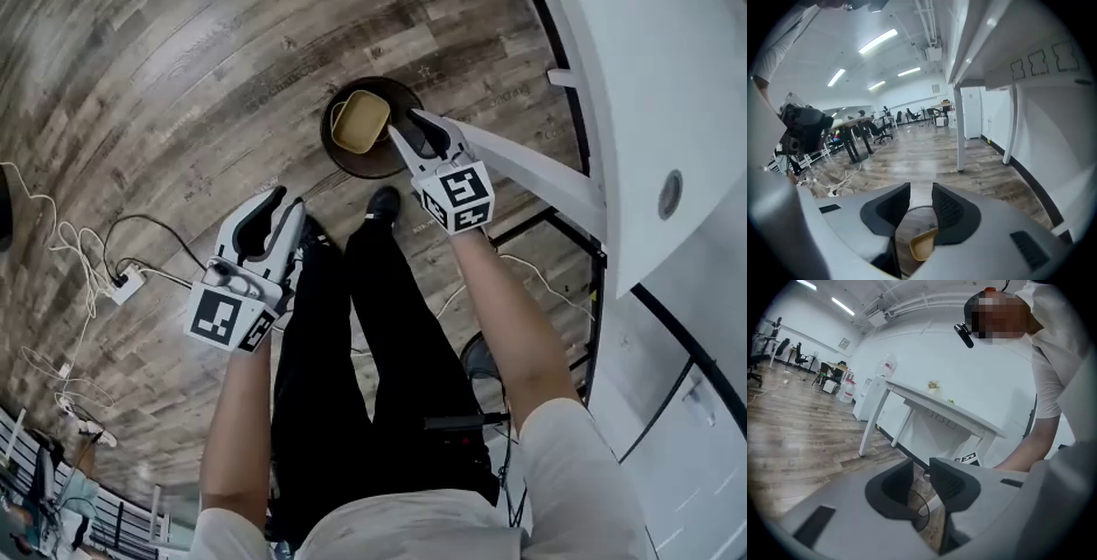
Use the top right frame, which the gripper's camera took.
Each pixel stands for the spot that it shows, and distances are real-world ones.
The distance separating point (915, 173) and point (887, 144) is roughly 147.2 cm.
From where the picture was taken, point (966, 82) is about 47.7 cm away.
Of the two, point (877, 140) and point (887, 144), the farther is point (877, 140).
The additional distance from the camera to point (902, 139), beyond point (915, 173), is 140.0 cm.
The distance between the camera and point (972, 109) comes out to 115.4 cm.
